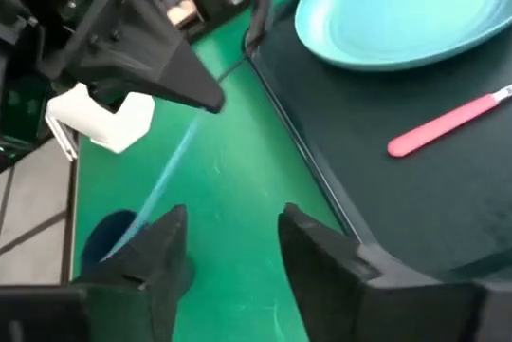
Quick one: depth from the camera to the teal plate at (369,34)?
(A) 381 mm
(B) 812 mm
A
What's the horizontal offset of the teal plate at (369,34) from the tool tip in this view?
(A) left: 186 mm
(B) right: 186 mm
B
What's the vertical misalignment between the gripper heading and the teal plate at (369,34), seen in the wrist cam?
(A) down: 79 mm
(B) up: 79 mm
B
